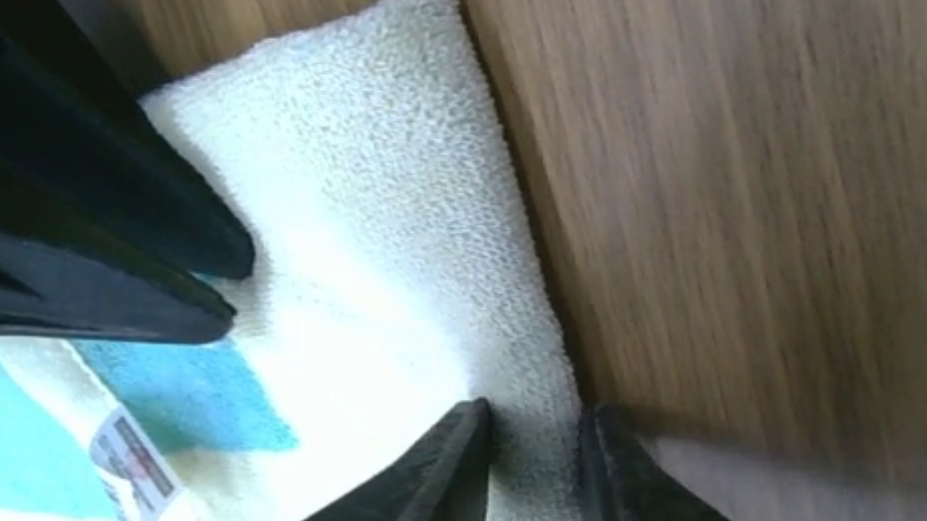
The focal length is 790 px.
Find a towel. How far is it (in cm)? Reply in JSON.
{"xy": [391, 304], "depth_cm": 15.5}
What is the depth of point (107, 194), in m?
0.151
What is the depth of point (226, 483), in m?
0.214
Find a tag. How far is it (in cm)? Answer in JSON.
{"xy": [141, 481], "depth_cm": 21.6}
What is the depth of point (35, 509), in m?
0.289
